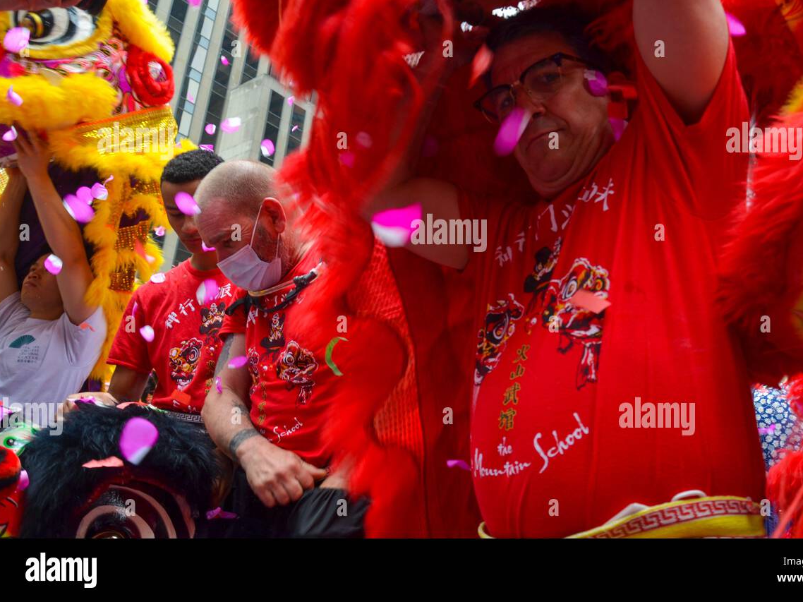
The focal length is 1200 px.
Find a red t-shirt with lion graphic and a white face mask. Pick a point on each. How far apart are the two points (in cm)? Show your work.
Red t-shirt with lion graphic: at (614, 333), depth ≈ 154.2 cm
White face mask: at (252, 267), depth ≈ 237.4 cm
Difference in the image plane ≈ 60.8 cm
Depth difference = 237.4 - 154.2 = 83.2 cm
Distance = √(difference in the image plane² + depth difference²) = √(60.8² + 83.2²) = 103.0 cm
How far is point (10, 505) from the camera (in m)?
2.08
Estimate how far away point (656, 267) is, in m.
1.57
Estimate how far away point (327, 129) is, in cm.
163.8
